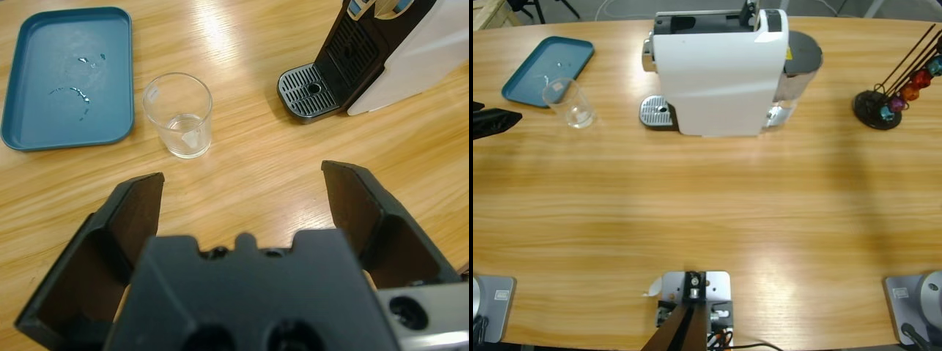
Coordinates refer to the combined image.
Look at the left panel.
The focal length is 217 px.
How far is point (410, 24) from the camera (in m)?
0.194
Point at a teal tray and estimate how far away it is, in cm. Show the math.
Location: (68, 76)
Opposite edges: (9, 80), (132, 76)
Apparent span = √((132 - 9)² + (80 - 76)²) = 123 px
Real span ≈ 17.1 cm
Depth = focal length × real span / apparent span = 217 × 17.1 / 123 = 30.2 cm
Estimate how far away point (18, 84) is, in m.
0.295
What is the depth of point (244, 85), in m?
0.341
